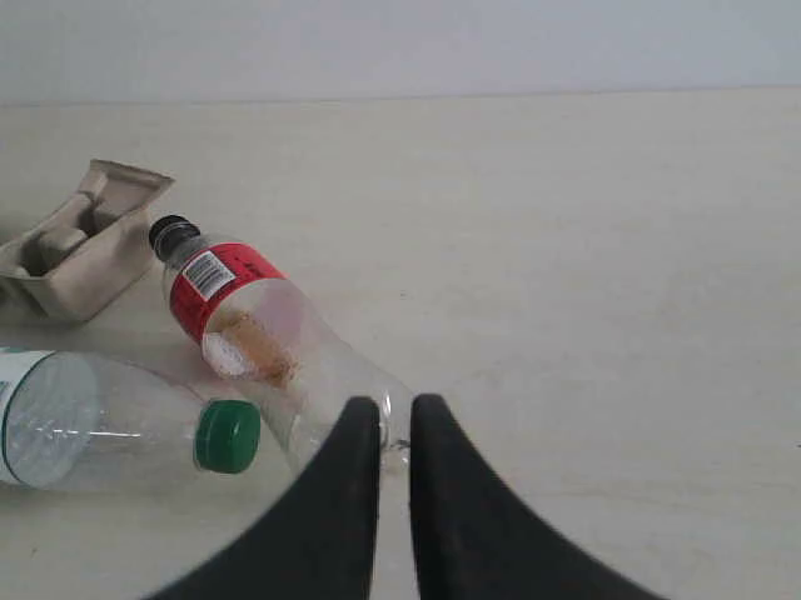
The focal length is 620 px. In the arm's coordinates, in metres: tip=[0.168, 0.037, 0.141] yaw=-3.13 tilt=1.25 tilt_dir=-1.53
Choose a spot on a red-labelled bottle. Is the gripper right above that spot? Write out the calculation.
Red-labelled bottle: pixel (250, 319)
Going straight down, the gripper lands: below the image
Error right in the image ≈ -0.083 m
Error up in the image ≈ 0.159 m
Image right, in the arm's axes = (cos(yaw), sin(yaw)) = (cos(-3.13), sin(-3.13)) = (-1.000, -0.012)
Image up, in the arm's axes = (-sin(yaw), cos(yaw)) = (0.012, -1.000)
Move = error right * image right + error up * image up = -0.083 * (-1.000, -0.012) + 0.159 * (0.012, -1.000) = (0.085, -0.158) m
New position = tip + move = (0.168, 0.037) + (0.085, -0.158) = (0.253, -0.121) m
Distance to move = sqrt(0.085^2 + (-0.158)^2) = 0.179 m
Lined up (within 0.02 m)? 0.179 >= 0.02, so no
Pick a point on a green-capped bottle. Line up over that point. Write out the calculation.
Green-capped bottle: pixel (75, 419)
Going straight down, the gripper lands: below the image
Error right in the image ≈ -0.155 m
Error up in the image ≈ 0.105 m
Image right, in the arm's axes = (cos(yaw), sin(yaw)) = (cos(-3.13), sin(-3.13)) = (-1.000, -0.012)
Image up, in the arm's axes = (-sin(yaw), cos(yaw)) = (0.012, -1.000)
Move = error right * image right + error up * image up = -0.155 * (-1.000, -0.012) + 0.105 * (0.012, -1.000) = (0.156, -0.103) m
New position = tip + move = (0.168, 0.037) + (0.156, -0.103) = (0.324, -0.066) m
Distance to move = sqrt(0.156^2 + (-0.103)^2) = 0.187 m
Lined up to begin with (within 0.02 m)? 0.187 >= 0.02, so no
